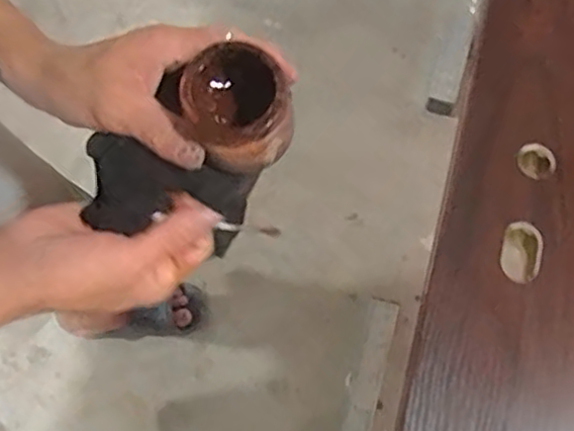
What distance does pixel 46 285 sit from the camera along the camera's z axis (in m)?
0.368

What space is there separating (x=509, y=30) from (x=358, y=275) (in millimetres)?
854

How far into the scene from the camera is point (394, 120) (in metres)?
1.357

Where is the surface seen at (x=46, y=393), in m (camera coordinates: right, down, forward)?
(-0.445, 0.329, 1.254)

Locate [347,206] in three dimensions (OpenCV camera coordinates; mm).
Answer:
(117, -17, 1306)

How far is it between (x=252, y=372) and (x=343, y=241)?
29.7cm

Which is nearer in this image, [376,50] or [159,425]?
[159,425]

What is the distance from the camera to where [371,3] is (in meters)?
1.512

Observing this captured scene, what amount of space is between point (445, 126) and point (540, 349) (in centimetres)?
101.3

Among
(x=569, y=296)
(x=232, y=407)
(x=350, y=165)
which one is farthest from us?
(x=350, y=165)

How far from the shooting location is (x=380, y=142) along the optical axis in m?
1.347

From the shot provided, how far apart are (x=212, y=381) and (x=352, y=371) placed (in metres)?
0.257

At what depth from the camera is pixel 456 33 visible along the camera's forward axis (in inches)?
54.90

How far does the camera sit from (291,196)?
1.316m

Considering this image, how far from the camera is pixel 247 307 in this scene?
1.260 metres

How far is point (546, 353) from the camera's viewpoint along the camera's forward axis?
1.157ft

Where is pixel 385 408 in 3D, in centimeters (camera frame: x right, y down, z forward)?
(16.9, 33.1, 115.1)

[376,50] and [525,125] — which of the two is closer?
[525,125]

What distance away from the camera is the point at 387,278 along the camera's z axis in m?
1.245

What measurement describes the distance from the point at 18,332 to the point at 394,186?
2.547ft

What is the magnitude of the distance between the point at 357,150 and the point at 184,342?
19.86 inches

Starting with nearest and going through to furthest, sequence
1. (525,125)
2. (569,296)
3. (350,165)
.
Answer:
(569,296) < (525,125) < (350,165)

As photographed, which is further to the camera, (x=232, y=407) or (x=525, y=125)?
(x=232, y=407)
